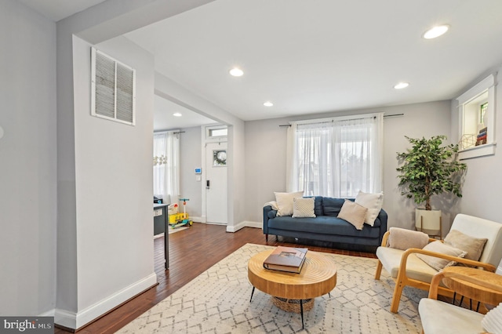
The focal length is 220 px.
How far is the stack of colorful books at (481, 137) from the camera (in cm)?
313.5
